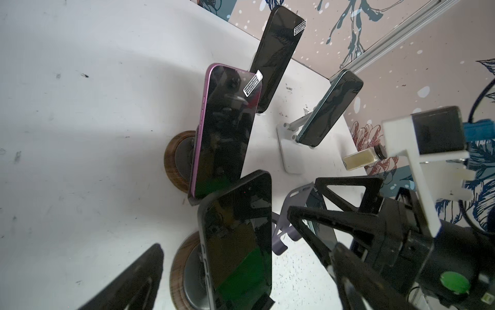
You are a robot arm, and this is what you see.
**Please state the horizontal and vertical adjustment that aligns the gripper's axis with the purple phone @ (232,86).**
14 mm left and 63 mm up.

